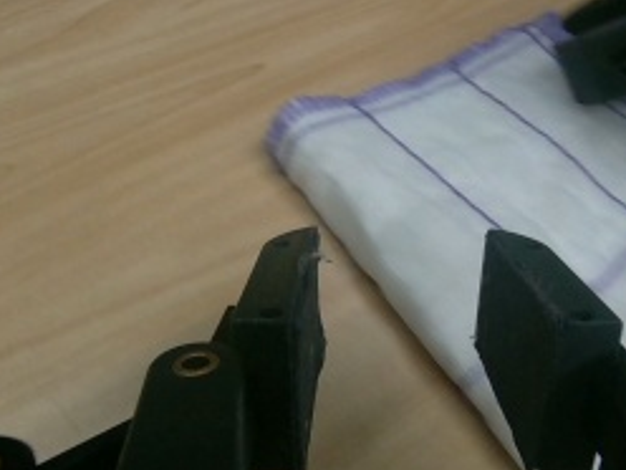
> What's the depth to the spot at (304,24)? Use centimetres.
22.8 centimetres
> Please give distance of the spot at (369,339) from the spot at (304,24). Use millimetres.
141 millimetres
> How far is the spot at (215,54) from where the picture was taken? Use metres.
0.215 metres
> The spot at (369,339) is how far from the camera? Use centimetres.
14.7 centimetres
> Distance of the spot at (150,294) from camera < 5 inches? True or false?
False
